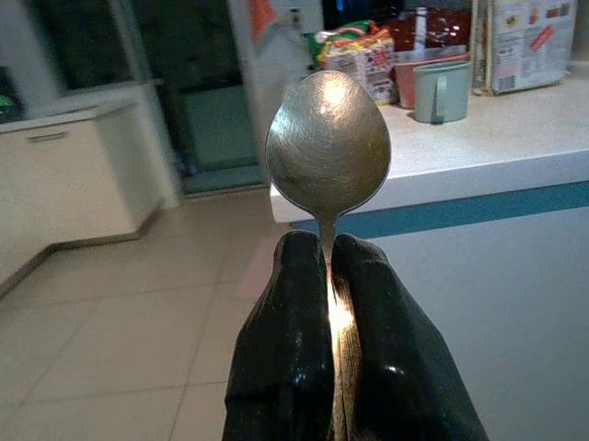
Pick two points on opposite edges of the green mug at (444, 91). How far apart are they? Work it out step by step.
True span ≈ 7.2 cm
Edges: (416, 92), (468, 91)
Span in pixels = sqrt((468 - 416)^2 + (92 - 91)^2) = 52 px
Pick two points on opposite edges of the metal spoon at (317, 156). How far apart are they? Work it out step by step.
True span ≈ 4.0 cm
Edges: (271, 126), (373, 193)
Span in pixels = sqrt((373 - 271)^2 + (193 - 126)^2) = 122 px
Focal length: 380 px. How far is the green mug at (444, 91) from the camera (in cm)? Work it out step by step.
Depth = focal length * true span / span in pixels = 380 * 7.2 / 52 = 52.6 cm
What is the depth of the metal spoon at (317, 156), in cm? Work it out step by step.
Depth = focal length * true span / span in pixels = 380 * 4.0 / 122 = 12.5 cm
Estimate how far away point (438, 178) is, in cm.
38.0
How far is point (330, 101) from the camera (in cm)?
12.2
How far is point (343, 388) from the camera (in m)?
0.068
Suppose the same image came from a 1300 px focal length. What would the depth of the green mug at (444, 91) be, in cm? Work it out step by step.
Depth = focal length * true span / span in pixels = 1300 * 7.2 / 52 = 180.0 cm
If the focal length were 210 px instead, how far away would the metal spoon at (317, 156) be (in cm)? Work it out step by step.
Depth = focal length * true span / span in pixels = 210 * 4.0 / 122 = 6.9 cm
